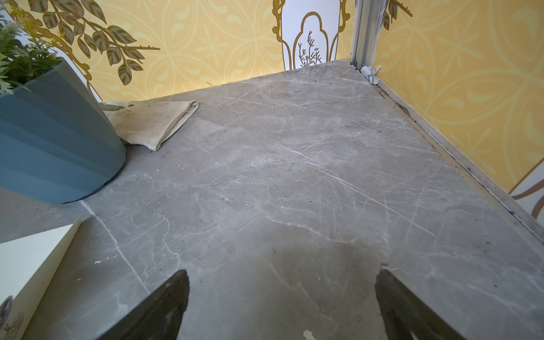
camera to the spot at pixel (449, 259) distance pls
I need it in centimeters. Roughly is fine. Its depth is about 16 cm.
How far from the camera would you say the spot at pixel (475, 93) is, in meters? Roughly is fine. Approximately 0.25 m.
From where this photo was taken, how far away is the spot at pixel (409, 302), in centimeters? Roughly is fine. It's 7 cm away.
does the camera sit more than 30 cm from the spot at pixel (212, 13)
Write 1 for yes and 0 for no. 1
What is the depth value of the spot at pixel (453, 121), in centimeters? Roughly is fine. Looks like 27 cm.
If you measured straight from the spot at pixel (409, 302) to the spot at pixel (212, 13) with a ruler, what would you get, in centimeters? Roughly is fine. approx 49 cm
